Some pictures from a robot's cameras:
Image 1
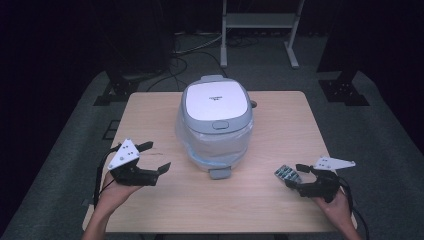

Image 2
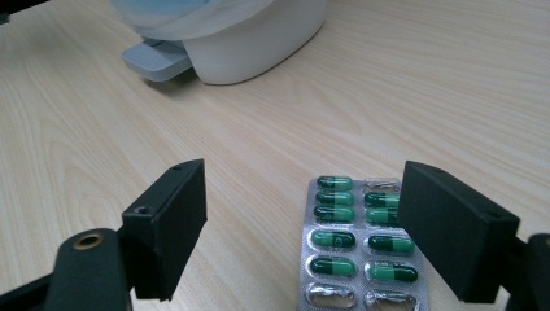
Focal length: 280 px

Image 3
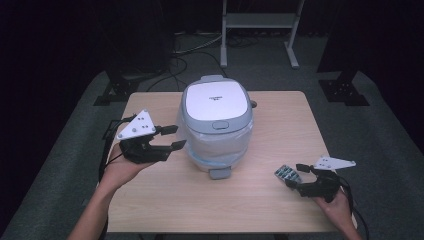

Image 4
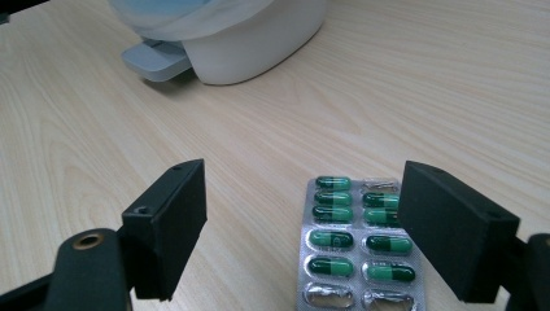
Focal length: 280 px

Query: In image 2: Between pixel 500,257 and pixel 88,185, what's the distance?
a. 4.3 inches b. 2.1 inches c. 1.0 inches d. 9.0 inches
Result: d
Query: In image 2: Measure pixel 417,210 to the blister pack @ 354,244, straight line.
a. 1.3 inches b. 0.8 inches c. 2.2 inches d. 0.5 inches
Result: c
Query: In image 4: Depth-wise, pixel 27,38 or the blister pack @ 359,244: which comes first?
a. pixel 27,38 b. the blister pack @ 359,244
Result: b
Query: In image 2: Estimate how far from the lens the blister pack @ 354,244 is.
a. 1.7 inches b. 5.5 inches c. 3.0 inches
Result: b
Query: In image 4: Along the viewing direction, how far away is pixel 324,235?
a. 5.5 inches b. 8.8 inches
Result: a
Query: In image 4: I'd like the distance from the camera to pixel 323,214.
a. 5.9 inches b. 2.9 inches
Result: a
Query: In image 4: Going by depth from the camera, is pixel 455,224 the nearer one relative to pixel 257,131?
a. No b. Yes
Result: b
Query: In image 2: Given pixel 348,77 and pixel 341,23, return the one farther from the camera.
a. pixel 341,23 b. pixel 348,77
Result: a
